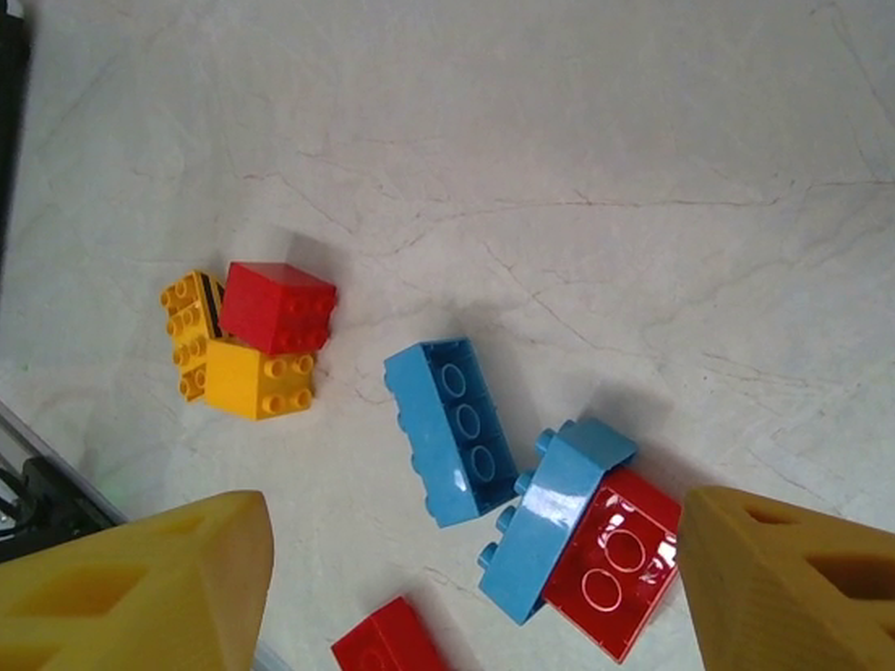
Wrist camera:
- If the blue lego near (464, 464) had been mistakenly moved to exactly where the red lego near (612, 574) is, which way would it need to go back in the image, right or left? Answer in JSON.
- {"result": "left"}
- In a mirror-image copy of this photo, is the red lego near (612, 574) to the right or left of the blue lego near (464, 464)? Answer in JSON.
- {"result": "left"}
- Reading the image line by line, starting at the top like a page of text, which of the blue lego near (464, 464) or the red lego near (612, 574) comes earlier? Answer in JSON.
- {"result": "the blue lego"}
